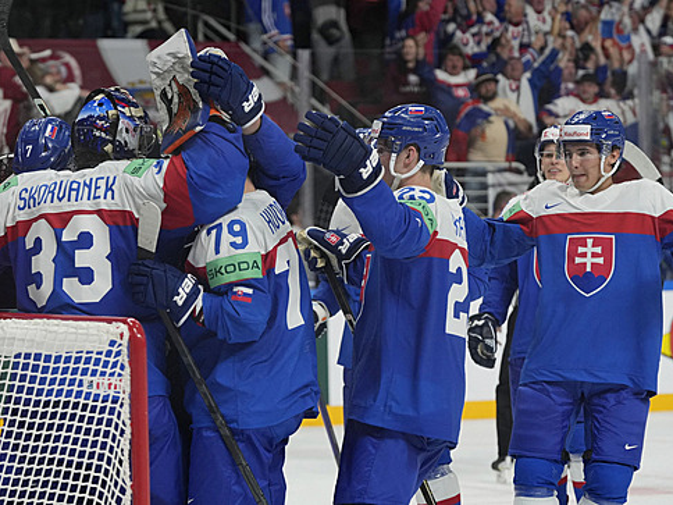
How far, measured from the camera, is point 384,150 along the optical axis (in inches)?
235

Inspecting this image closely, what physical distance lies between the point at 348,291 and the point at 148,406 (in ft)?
7.08

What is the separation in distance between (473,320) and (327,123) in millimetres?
3079

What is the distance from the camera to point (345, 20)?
58.1ft

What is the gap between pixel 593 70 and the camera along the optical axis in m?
16.9

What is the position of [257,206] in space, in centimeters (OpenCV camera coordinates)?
(-17, -10, 531)

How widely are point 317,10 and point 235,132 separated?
12.4m

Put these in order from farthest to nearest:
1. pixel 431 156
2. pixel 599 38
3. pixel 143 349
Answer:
pixel 599 38
pixel 431 156
pixel 143 349

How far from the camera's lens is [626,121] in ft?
51.3

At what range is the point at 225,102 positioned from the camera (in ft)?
16.2

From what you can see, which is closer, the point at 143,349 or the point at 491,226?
the point at 143,349

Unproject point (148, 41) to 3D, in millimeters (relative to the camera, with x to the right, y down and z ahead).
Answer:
(-1238, -1389, 16235)

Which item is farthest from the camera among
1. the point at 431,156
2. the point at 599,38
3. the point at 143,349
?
the point at 599,38

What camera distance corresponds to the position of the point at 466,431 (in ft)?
44.2

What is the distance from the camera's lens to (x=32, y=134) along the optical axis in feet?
18.5

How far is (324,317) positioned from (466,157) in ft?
27.5

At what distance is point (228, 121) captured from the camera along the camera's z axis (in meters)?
5.11

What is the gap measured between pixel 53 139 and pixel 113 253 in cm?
60

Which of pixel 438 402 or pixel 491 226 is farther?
pixel 491 226

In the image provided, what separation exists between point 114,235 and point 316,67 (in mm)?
9594

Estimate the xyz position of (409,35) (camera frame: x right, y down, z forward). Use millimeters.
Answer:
(507, -1506, 17180)

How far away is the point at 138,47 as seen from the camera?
51.7 feet

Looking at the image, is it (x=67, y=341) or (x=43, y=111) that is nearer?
(x=67, y=341)
